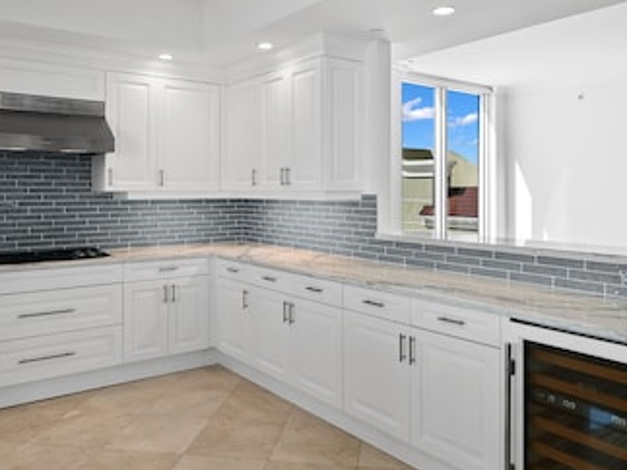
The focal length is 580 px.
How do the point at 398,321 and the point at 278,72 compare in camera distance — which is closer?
the point at 398,321

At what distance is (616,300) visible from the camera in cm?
259

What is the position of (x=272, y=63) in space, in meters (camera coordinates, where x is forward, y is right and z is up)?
(4.22, -0.31, 1.28)

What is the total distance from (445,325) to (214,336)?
2.32 m

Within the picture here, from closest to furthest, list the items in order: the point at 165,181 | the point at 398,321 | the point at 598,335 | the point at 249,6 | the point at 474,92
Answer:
the point at 598,335 < the point at 398,321 < the point at 249,6 < the point at 165,181 < the point at 474,92

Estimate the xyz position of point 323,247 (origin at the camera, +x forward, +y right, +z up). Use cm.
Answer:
(447, 7, -9)

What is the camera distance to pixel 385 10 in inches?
127

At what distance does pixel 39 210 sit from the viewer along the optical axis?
4271 mm

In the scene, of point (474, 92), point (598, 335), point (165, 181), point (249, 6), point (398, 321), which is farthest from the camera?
point (474, 92)

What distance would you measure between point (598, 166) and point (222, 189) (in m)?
4.34

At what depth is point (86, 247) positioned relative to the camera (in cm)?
447

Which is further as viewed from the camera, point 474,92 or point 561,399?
point 474,92

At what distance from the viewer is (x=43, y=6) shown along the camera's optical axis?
3527 mm

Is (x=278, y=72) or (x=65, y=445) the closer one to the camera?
(x=65, y=445)

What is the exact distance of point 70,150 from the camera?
155 inches

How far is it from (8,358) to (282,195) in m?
2.09

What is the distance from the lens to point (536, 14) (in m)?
3.29

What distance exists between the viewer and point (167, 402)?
3837 mm

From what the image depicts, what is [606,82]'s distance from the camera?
6405mm

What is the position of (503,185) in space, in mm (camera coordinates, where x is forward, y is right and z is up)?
(7230, 2357, 628)

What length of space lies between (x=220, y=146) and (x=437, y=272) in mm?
2248

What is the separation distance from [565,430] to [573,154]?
17.0 ft

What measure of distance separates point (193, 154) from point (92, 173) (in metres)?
0.80
